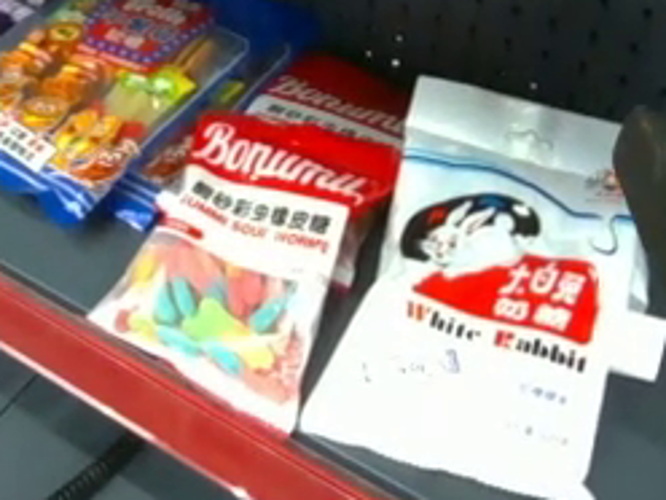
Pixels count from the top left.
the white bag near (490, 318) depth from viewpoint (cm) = 46.3
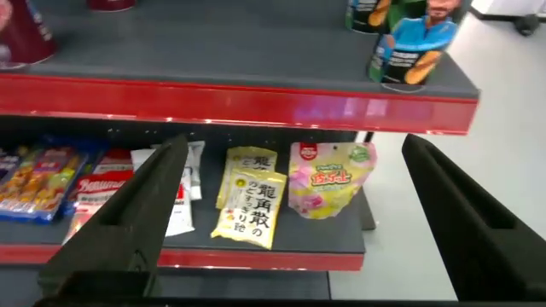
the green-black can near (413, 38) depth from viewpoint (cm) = 24.6
